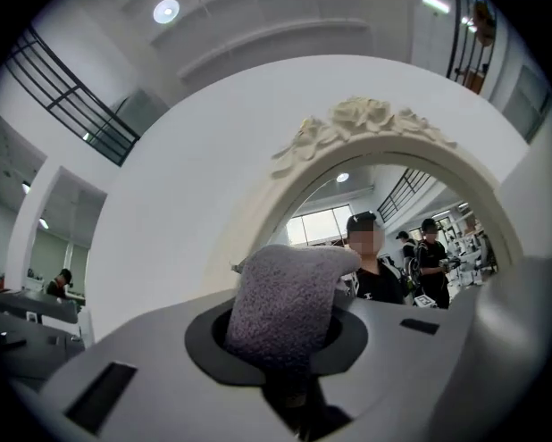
- Give a pixel on a grey cloth, and its distance along the optical axis in cm.
- (288, 297), 6.8 cm
- If you measured straight from the surface at (280, 324) to the surface at (289, 115) with a ruler, what would you get in cm?
- ~25.7 cm
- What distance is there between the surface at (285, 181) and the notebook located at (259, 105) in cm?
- No notebook in view, so I can't say.
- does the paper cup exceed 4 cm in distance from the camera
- No paper cup in view, so I can't say.
